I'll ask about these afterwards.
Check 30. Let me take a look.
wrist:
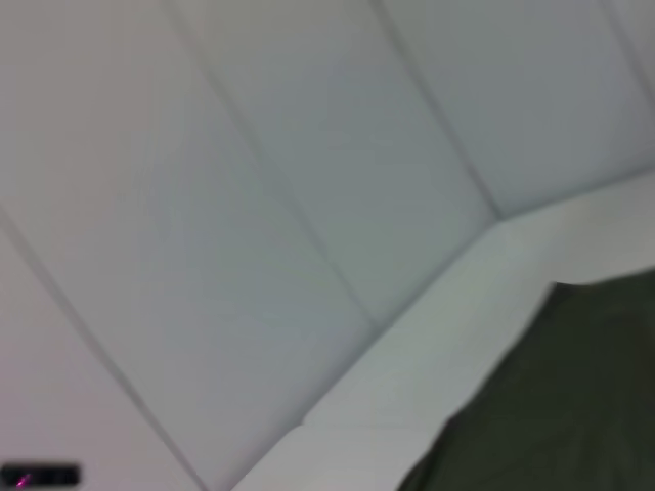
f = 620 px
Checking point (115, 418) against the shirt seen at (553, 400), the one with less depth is the shirt seen at (553, 400).
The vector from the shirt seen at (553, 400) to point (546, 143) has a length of 0.630 m.
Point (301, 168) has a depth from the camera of 1.050 m.
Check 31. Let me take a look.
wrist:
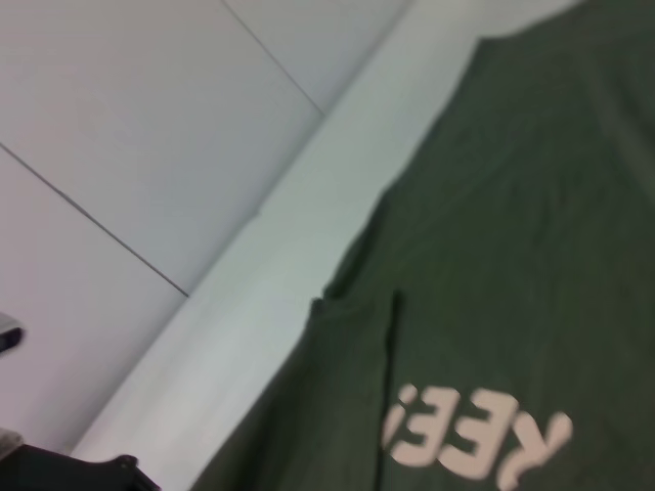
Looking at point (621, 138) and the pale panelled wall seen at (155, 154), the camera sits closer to point (621, 138).
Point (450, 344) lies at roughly 0.427 m from the camera.
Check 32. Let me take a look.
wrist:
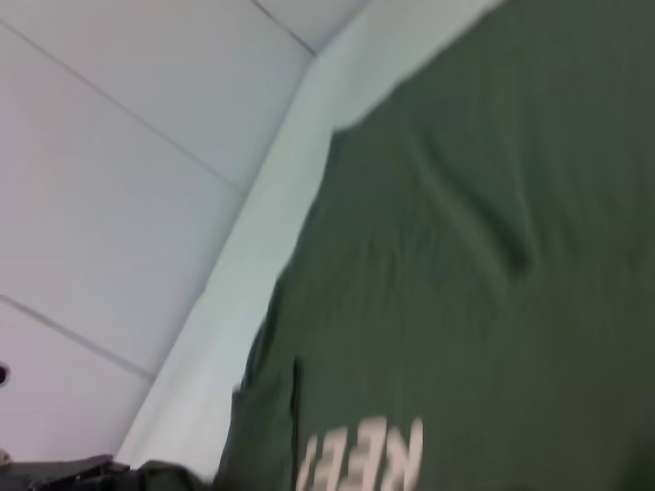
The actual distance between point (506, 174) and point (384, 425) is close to 0.200 m.
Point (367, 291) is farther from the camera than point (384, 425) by 0.120 m.
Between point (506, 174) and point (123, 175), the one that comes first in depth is point (506, 174).
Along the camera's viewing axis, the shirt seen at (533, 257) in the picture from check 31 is 0.428 m out.
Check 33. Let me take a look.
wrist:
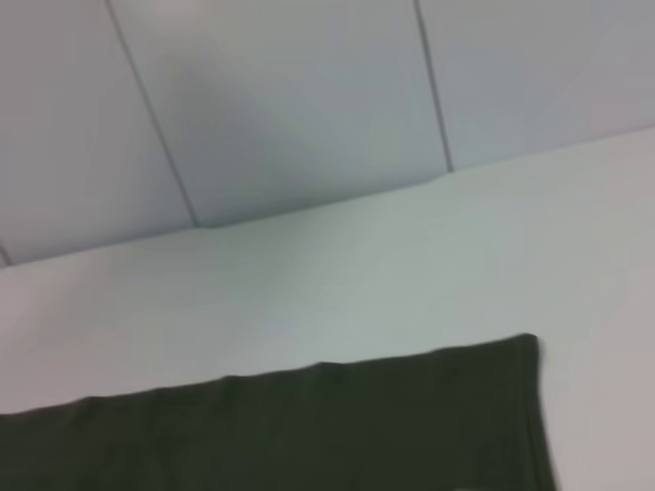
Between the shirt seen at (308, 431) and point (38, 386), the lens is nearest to the shirt seen at (308, 431).
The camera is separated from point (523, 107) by 0.773 m.
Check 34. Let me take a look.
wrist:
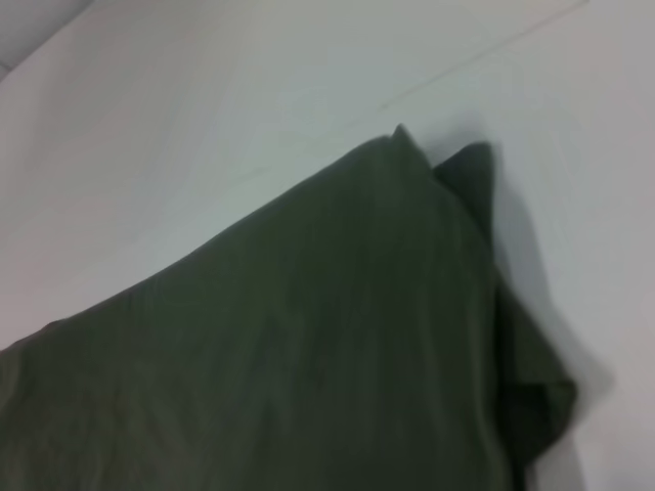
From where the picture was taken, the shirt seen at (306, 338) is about 0.330 m away.
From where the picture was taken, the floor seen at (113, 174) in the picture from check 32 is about 1.045 m away.
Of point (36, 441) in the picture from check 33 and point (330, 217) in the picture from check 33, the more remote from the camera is point (330, 217) in the picture from check 33.
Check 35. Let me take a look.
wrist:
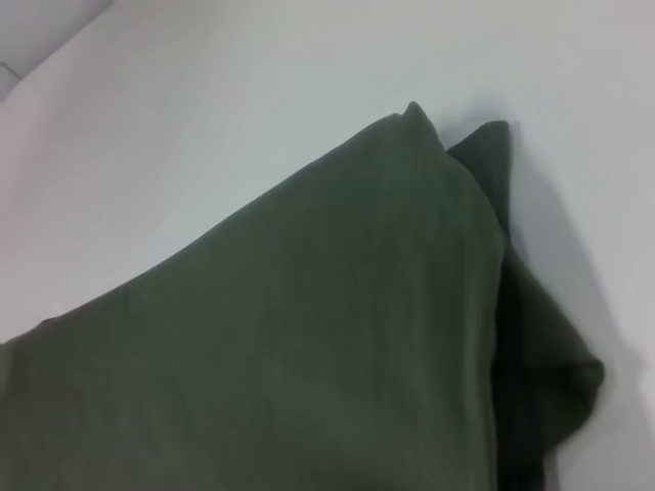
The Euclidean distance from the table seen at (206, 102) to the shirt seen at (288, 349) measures 0.336 m.
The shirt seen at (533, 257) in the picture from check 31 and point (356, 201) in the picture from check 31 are 0.323 m apart.
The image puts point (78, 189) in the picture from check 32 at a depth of 1.005 m.
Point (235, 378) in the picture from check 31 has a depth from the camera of 0.634 m.
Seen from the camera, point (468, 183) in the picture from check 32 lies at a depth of 0.499 m.
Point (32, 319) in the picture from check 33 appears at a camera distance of 0.795 m.
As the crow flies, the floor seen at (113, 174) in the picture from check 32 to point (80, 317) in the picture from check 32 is 0.247 m.
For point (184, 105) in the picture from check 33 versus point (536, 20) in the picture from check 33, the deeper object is point (184, 105) in the picture from check 33.
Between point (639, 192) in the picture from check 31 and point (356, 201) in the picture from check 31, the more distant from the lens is point (356, 201) in the picture from check 31.
